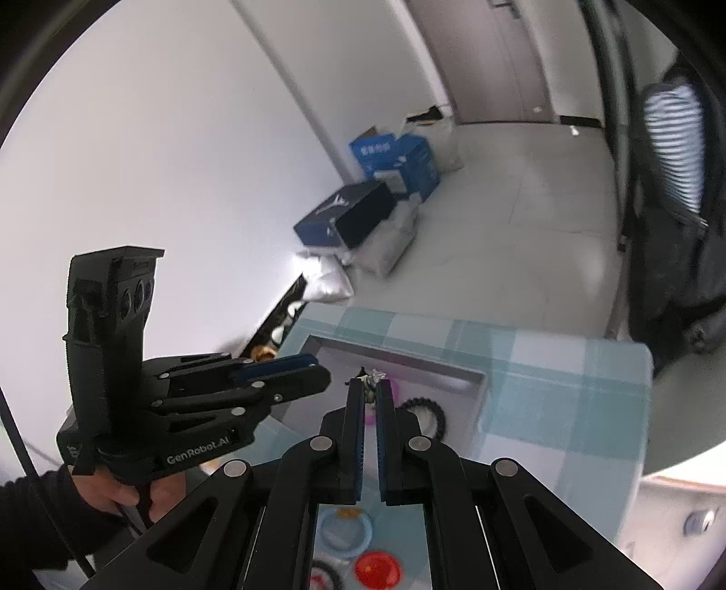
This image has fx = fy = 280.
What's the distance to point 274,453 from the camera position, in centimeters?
28.0 centimeters

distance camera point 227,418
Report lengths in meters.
0.111 meters

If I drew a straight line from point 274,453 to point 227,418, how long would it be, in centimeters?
20.8 centimeters

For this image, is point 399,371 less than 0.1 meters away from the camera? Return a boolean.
false

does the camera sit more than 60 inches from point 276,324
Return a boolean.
false

